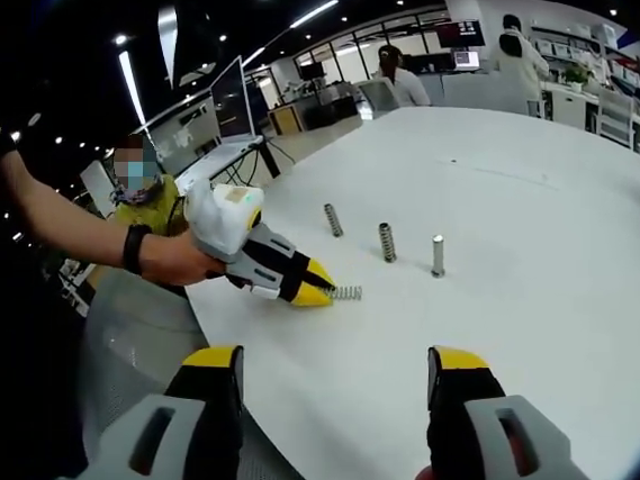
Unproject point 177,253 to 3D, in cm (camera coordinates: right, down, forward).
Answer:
(-16.6, 1.4, 24.1)

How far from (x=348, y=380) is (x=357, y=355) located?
2.9cm

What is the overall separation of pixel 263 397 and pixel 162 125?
6560 mm

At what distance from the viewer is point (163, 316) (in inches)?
13.46

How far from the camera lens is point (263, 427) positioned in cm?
18.7

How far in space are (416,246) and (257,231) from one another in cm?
21.2

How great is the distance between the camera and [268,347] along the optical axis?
26.7 centimetres

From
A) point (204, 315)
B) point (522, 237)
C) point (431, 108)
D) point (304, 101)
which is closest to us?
point (522, 237)

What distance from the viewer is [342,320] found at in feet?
0.87

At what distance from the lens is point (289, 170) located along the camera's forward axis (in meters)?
0.74

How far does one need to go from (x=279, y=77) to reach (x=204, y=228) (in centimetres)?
648.1

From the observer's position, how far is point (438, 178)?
424 millimetres

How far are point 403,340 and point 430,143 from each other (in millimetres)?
557

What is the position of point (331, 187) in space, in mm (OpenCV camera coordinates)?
(25, -121, 537)

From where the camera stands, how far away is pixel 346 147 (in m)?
0.73

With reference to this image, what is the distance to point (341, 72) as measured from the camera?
4861mm

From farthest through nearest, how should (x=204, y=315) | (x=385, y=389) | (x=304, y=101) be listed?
(x=304, y=101) > (x=204, y=315) > (x=385, y=389)

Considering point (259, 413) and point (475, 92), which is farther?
point (475, 92)

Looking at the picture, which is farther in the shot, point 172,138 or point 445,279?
point 172,138

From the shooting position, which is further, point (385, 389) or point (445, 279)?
point (445, 279)

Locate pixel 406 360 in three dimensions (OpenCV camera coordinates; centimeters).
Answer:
(8.3, 11.7, 20.0)

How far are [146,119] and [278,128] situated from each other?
11.410 ft

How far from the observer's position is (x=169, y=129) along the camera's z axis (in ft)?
15.20
